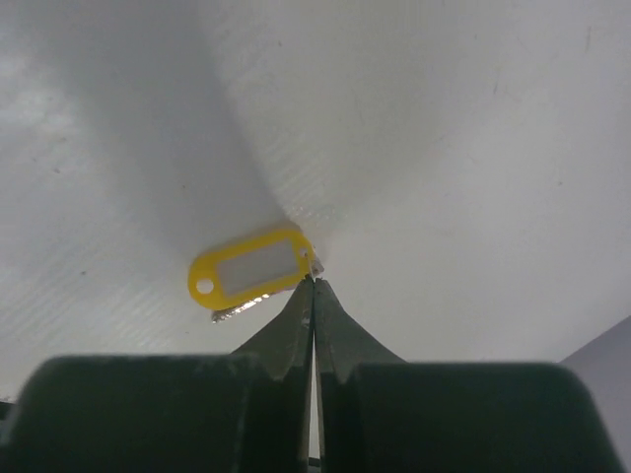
Q1. Of pixel (579, 268) and pixel (168, 167), which is a longer way from the camera?
A1. Pixel (579, 268).

Q2. Of pixel (146, 121) and pixel (587, 53), which is a longer way from the camera?
A2. Pixel (587, 53).

Q3. Of pixel (432, 415) and pixel (373, 23), which is a longer way from the camera?
A3. Pixel (373, 23).

Q4. What depth does the camera see pixel (157, 89) at? No need to be exact. Write numbers in words.
A4. Ten centimetres.

Q5. Now find how far pixel (587, 53) is from pixel (168, 167). No need to be exact. Write numbers in words.
A5. Seventeen centimetres.

Q6. Roughly how far is pixel (373, 23) from pixel (157, 89) in the actual scene? No need to be exact. Write numbers in words.
A6. Six centimetres.

Q7. Give me the direct distance from pixel (146, 121) to pixel (432, 415). No need to be exact. Write numbers in words.
A7. Ten centimetres.

